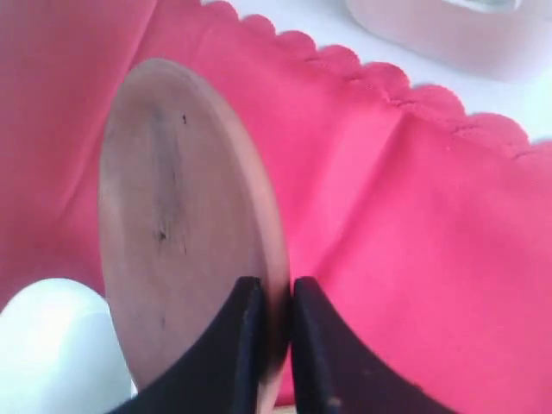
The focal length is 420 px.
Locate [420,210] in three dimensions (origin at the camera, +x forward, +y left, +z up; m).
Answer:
(0.257, -0.088, -0.012)

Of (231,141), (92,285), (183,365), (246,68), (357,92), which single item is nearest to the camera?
(183,365)

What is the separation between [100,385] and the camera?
31.8cm

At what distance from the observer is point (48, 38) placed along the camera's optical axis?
0.38 metres

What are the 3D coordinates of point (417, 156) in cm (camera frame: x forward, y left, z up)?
(26.1, -8.7, 2.1)

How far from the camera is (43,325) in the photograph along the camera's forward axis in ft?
1.02

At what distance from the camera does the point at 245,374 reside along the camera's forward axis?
0.242 feet

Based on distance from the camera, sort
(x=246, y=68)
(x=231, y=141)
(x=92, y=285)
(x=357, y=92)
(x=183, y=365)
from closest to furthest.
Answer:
1. (x=183, y=365)
2. (x=231, y=141)
3. (x=357, y=92)
4. (x=246, y=68)
5. (x=92, y=285)

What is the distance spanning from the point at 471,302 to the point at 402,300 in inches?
1.47

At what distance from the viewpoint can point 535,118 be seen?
24.6 centimetres

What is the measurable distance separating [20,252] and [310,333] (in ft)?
1.20

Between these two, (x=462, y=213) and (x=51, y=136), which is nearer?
(x=462, y=213)

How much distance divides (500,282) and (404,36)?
0.15m

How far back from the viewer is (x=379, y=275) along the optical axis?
262 millimetres

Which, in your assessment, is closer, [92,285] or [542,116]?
[542,116]

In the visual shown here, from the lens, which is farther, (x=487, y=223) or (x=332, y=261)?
(x=332, y=261)

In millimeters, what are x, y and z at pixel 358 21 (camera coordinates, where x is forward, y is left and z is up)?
(279, -55, 110)

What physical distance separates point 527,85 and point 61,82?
35.4 centimetres

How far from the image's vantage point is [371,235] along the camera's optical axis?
266 millimetres

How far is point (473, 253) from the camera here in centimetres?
24.5

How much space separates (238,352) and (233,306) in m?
0.02

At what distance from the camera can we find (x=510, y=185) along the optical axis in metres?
0.24

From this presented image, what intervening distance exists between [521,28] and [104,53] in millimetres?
306
